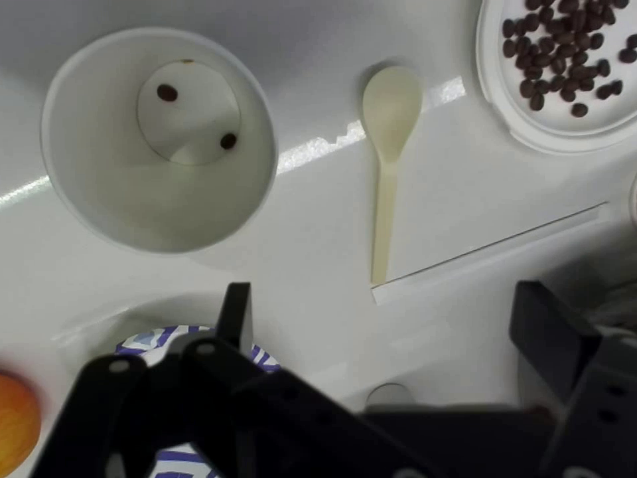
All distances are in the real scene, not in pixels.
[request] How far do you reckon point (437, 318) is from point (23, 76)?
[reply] Around 31.5 centimetres.
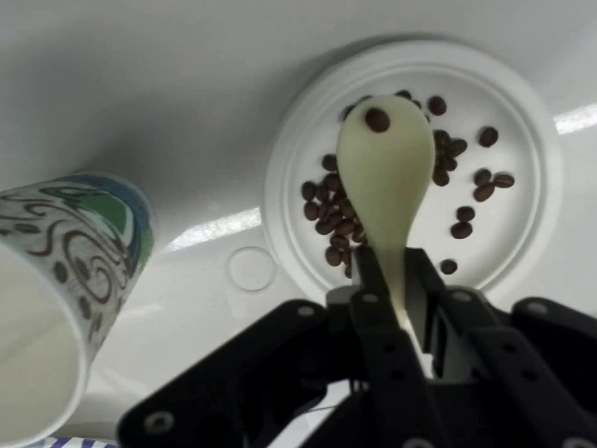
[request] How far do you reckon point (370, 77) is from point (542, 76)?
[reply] Around 8.2 centimetres.
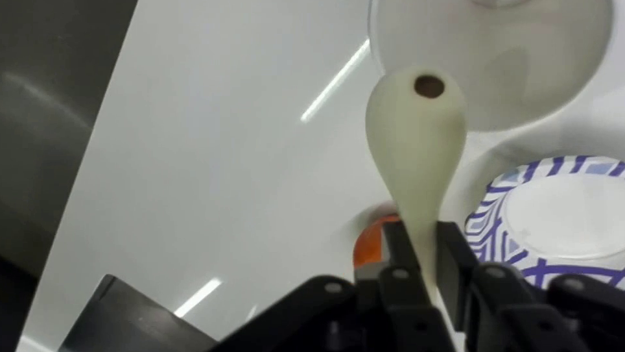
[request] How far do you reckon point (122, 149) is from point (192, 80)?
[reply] Around 14.5 centimetres.
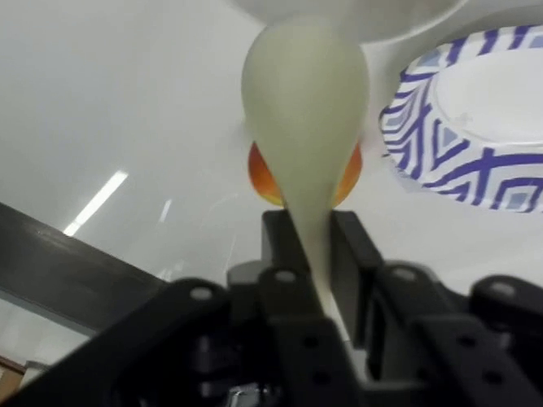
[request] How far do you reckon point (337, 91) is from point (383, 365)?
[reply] Around 7.8 centimetres.
